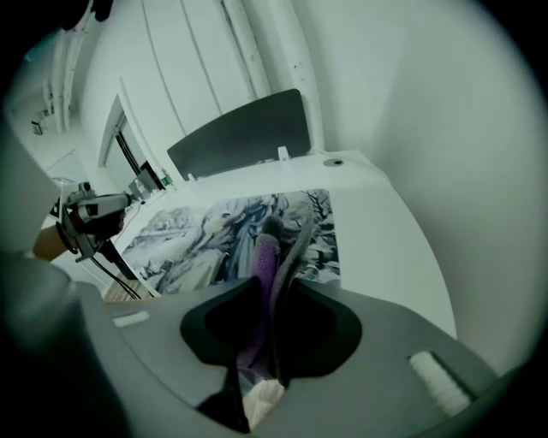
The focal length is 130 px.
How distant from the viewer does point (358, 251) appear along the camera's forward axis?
161 mm

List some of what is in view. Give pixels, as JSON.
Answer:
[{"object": "purple cloth", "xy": [259, 266]}]

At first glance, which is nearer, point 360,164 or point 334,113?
point 360,164

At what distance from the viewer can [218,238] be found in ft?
0.865

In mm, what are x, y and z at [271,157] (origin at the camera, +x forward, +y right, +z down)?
(533, -15, -244)

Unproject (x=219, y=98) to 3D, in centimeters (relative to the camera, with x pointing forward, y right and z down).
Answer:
(48.6, -27.2, -57.4)

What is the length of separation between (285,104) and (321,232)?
0.444m

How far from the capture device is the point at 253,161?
563 mm

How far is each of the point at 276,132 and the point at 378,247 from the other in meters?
0.488

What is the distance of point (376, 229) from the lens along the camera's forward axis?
174 millimetres

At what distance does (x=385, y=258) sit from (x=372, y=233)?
0.047 metres

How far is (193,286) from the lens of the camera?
0.187 meters

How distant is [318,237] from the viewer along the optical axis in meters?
0.199

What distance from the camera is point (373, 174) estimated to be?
286mm

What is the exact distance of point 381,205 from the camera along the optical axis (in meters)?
0.205

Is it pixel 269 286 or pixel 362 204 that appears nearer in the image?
pixel 269 286

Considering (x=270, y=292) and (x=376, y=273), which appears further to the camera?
(x=376, y=273)

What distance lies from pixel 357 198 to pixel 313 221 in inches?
4.32
